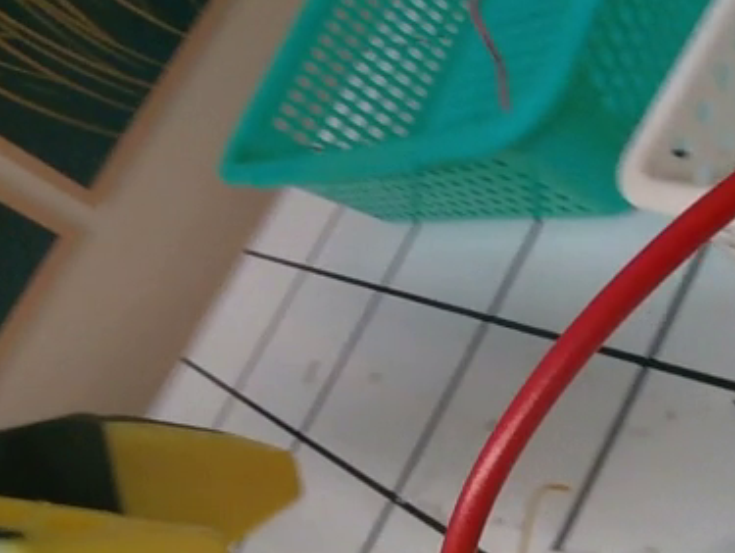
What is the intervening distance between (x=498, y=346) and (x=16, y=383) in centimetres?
43.9

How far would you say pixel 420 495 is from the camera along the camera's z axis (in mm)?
358

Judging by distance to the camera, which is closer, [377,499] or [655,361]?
[655,361]

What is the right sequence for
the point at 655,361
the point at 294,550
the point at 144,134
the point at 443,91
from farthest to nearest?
1. the point at 144,134
2. the point at 443,91
3. the point at 294,550
4. the point at 655,361

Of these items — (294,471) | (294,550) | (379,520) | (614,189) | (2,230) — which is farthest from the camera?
(2,230)

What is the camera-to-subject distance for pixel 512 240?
403mm

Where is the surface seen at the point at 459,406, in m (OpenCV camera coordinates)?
(0.045, 0.063, 0.370)

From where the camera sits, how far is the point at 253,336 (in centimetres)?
56.2

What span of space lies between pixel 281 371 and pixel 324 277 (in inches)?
2.77

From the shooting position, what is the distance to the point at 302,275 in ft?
1.813

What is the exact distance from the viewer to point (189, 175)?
0.694 m

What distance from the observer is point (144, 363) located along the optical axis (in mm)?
686

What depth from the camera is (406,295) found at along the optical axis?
1.477 ft

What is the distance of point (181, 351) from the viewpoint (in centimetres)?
65.9

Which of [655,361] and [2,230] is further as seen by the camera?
[2,230]

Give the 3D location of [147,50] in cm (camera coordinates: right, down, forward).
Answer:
(-18.0, -18.6, 66.9)

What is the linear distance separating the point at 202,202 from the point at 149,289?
0.290ft

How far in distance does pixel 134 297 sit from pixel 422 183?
384 millimetres

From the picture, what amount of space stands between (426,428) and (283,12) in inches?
18.79

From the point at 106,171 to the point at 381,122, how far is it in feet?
0.879

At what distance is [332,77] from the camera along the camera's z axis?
0.497 metres

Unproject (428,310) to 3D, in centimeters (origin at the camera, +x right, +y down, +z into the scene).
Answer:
(3.4, 1.9, 42.7)

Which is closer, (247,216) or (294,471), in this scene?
(294,471)
